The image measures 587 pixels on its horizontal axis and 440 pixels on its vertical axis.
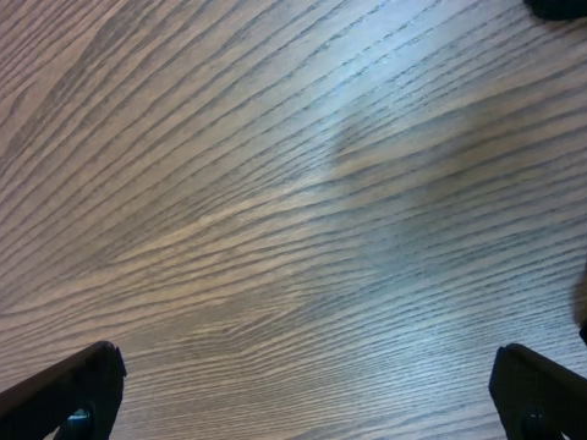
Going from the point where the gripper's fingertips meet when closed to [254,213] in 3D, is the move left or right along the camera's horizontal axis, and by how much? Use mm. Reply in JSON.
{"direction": "left", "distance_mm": 25}

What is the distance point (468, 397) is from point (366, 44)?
203 mm

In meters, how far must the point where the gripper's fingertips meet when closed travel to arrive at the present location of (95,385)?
0.05

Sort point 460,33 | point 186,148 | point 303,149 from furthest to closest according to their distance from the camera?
point 186,148 → point 303,149 → point 460,33

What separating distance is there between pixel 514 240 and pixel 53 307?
32.6cm

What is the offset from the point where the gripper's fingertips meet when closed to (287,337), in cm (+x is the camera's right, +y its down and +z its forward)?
(-0.6, 4.1, 15.9)

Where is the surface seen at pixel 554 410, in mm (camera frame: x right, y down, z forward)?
(48, 35, 71)

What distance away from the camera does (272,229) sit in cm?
23.0

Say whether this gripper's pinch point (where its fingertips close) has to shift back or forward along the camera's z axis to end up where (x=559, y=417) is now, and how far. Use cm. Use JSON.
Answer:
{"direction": "back", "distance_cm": 2.5}

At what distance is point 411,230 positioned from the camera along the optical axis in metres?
0.20

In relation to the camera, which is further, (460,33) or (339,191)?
(339,191)

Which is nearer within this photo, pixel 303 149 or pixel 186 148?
pixel 303 149

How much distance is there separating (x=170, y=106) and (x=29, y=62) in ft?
0.32

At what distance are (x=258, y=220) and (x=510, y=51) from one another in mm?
150

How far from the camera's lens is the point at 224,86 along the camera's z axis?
0.21 meters

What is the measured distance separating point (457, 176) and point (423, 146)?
0.02 meters

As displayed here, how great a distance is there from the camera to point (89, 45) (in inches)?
8.94

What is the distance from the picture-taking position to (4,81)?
0.26 m

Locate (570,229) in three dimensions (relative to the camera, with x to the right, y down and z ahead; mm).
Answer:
(130, 4, 180)

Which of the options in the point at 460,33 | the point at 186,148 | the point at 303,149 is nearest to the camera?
the point at 460,33

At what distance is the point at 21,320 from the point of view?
33.3 centimetres

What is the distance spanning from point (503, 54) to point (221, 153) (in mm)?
147

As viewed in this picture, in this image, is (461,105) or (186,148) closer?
(461,105)

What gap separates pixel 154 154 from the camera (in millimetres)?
238

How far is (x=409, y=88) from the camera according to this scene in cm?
18.3

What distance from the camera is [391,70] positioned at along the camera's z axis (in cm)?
18.2

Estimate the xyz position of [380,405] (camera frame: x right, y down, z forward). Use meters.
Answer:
(0.056, 0.117, 0.249)
